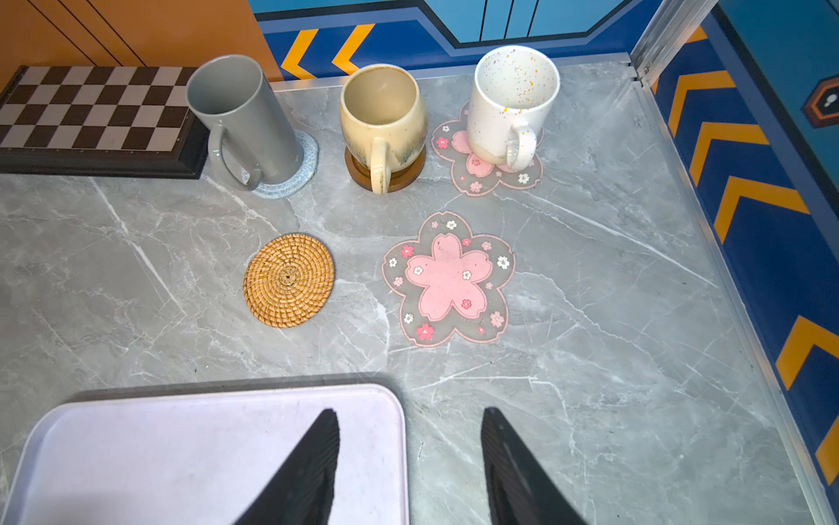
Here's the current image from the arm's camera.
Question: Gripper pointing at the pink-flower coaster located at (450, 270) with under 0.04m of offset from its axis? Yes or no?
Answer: No.

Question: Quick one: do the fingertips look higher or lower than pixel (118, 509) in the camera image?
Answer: Higher.

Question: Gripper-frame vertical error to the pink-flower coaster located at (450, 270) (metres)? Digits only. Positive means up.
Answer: -0.080

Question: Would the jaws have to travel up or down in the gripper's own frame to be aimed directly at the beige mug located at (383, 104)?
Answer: up

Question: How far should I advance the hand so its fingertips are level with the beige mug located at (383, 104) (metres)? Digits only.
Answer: 0.336

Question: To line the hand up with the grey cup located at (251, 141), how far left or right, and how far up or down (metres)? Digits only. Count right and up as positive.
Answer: -0.177, 0.049

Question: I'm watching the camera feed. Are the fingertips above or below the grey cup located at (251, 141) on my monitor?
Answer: Below.

